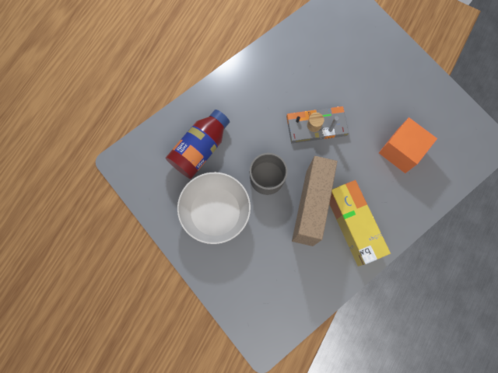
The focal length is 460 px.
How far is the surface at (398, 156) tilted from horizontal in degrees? 90
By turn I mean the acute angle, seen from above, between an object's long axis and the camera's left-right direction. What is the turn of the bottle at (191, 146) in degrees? 53
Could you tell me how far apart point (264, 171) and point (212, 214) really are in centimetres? 10.3
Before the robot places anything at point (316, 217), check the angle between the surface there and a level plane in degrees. 0
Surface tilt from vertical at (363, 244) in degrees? 90
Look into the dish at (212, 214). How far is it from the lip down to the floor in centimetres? 3.2
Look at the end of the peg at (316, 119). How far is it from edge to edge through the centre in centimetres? 2.3
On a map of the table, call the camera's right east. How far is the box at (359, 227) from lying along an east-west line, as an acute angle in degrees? 68
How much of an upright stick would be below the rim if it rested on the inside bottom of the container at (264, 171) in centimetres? 3.7
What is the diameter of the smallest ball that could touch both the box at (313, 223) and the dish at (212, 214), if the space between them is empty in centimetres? 6.8
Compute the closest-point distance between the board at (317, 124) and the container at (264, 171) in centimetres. 4.1
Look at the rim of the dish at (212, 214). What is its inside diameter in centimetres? 9.9
